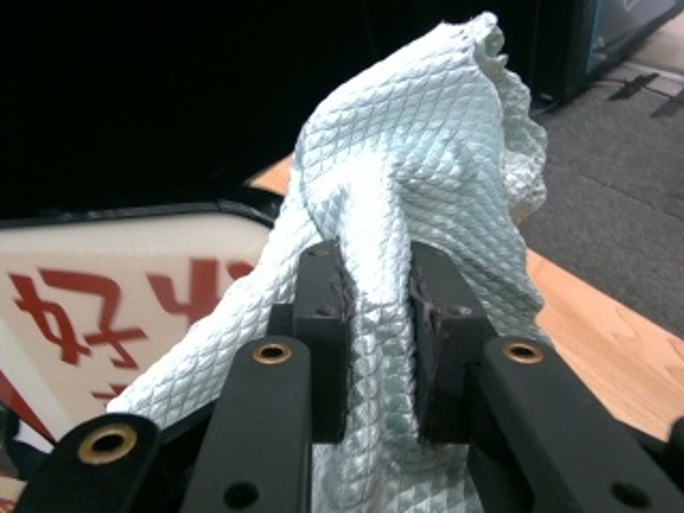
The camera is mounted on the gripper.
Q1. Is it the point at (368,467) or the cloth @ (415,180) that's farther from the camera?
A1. The cloth @ (415,180) is the farther one.

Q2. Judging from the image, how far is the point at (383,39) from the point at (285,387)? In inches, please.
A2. Straight line: 58.7 inches.

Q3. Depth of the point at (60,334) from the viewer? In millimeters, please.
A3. 163 millimeters or so.

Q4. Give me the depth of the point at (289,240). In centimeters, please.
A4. Roughly 9.9 centimeters from the viewpoint.

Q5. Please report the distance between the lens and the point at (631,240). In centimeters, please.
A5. About 113.1 centimeters.

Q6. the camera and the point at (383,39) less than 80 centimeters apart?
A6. No

